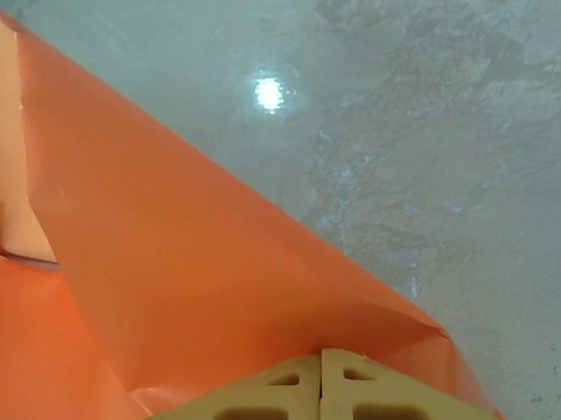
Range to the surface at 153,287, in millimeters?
95 millimeters.
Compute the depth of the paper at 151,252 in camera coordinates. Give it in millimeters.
91 millimeters.
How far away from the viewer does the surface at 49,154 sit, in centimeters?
8.9 centimeters.
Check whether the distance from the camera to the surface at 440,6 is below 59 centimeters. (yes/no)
Yes.
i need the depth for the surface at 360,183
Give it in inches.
11.0 inches.
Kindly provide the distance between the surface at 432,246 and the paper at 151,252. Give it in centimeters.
18.6 centimeters.
